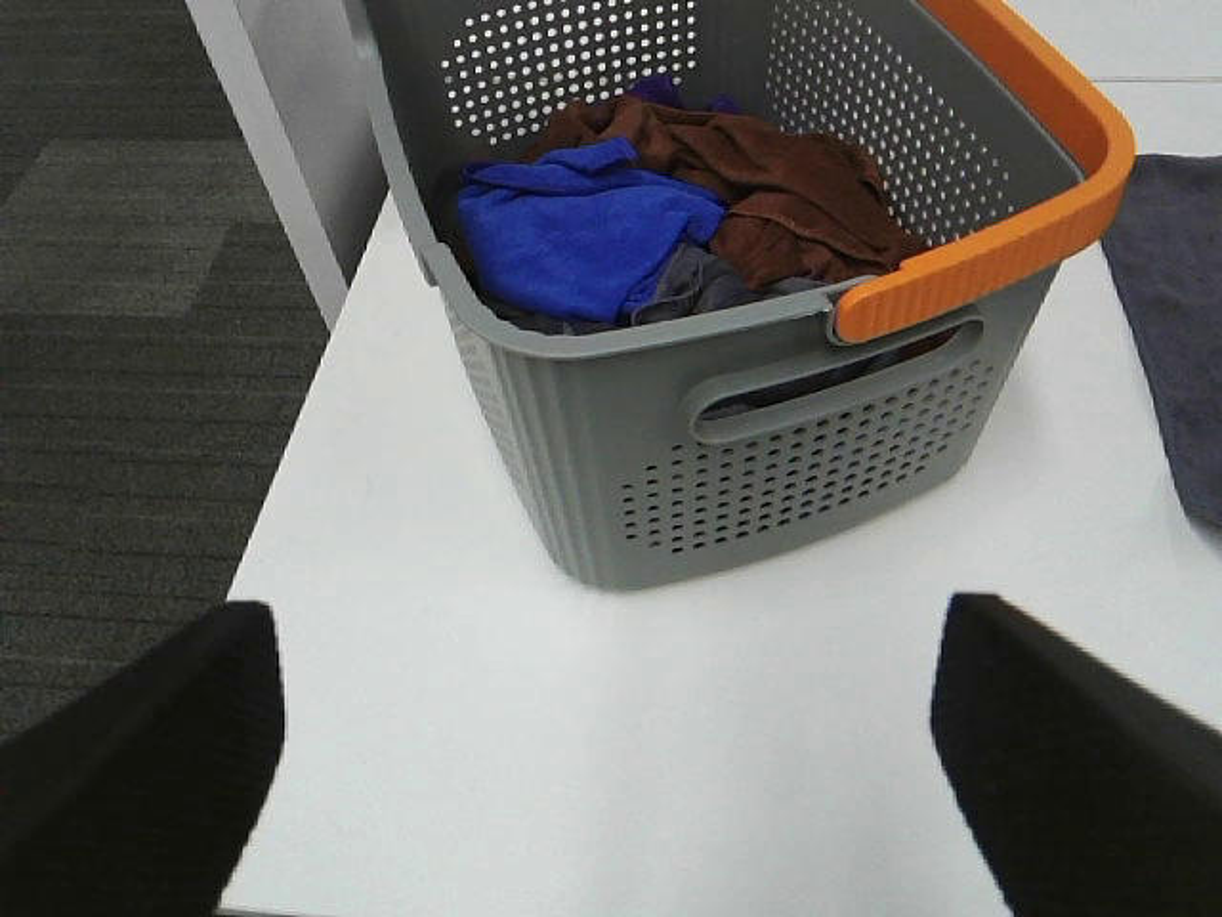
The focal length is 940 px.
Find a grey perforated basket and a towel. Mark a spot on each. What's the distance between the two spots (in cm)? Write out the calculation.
Grey perforated basket: at (646, 486), depth: about 37.9 cm
Towel: at (575, 234), depth: about 51.0 cm
Gap across the image: about 13.1 cm
Depth gap = 51.0 - 37.9 = 13.1 cm
Distance = sqrt(gap across the image^2 + depth gap^2) = sqrt(13.1^2 + 13.1^2) = 18.5 cm
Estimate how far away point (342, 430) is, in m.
0.535
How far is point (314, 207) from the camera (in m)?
0.617
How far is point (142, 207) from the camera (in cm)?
180.8
